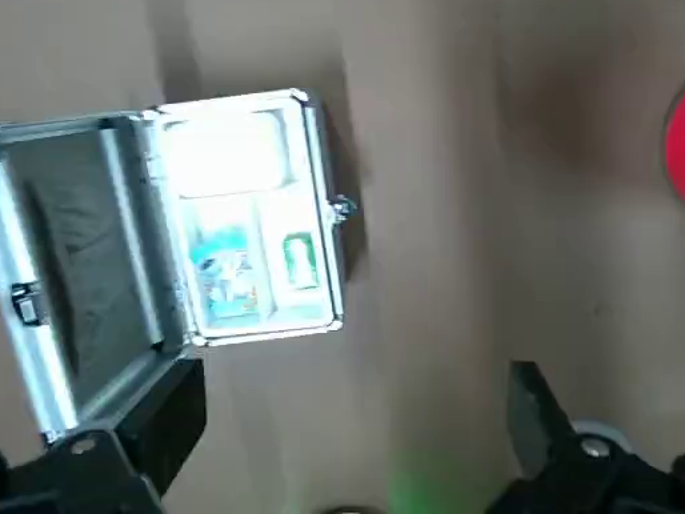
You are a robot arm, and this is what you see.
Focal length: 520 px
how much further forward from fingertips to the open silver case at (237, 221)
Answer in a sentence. The approach-axis offset between the TCP and the open silver case at (237, 221) is 38 centimeters.
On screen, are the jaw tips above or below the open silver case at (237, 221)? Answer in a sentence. In the photo, the jaw tips are below the open silver case at (237, 221).
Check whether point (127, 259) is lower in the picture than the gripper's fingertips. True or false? False.
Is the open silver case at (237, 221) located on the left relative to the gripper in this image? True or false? True.
